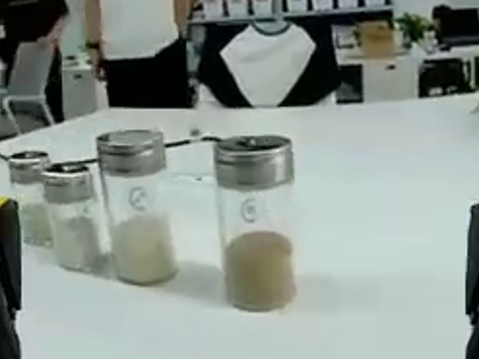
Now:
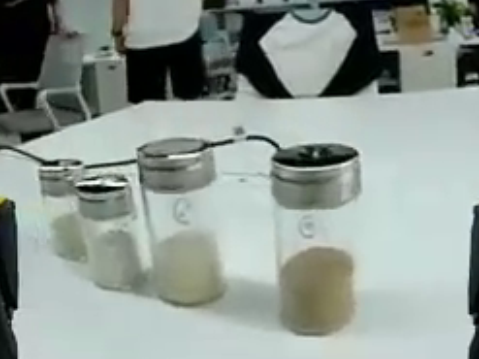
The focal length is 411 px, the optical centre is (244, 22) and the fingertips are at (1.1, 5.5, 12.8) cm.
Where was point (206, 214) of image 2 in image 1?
[159, 200]
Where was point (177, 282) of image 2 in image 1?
[133, 263]
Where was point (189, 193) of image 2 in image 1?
[142, 178]
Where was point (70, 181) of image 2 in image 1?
[37, 170]
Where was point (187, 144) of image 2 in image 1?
[142, 136]
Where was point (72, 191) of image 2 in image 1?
[38, 178]
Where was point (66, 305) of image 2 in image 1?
[34, 286]
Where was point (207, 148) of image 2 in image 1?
[161, 141]
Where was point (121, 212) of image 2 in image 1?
[82, 196]
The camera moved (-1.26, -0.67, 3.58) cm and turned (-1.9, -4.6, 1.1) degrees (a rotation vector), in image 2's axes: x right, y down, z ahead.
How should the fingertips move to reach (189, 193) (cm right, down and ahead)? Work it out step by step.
Same point in image 1: (142, 178)
Lens distortion: noticeable, but triangulation still works here
Corrected for the turn = (142, 178) rotated by (1.9, 4.6, -1.1) degrees = (180, 162)
Parallax in y = 162 - 193 = -31 px
Pixels from centre = 162 - 22 = 140 px
Depth = (focal length · move down - pixels from centre · move ahead) / parallax = (411 · (-0.67) - 140 · 3.58) / (-31) = (-275.37 - 501.2) / (-31) = -776.57 / (-31) = 25.1 cm
Right of the camera ≈ -3.6 cm
Down from the camera ≈ 11.2 cm
Offset = (right, down, depth) - fingertips = (-3.6, 11.2, 25.1) - (1.1, 5.5, 12.8) = (-4.7, 5.7, 12.3) cm
Between the fingers? no
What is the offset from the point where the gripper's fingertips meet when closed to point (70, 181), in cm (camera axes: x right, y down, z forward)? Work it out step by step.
Same point in image 1: (37, 170)
Lens distortion: too large to triangulate
Estimated depth ≈ 31.5 cm
Right of the camera ≈ -15.1 cm
Down from the camera ≈ 13.8 cm
Offset = (right, down, depth) - fingertips = (-15.1, 13.8, 31.5) - (1.1, 5.5, 12.8) = (-16.2, 8.3, 18.7) cm
Between the fingers? no
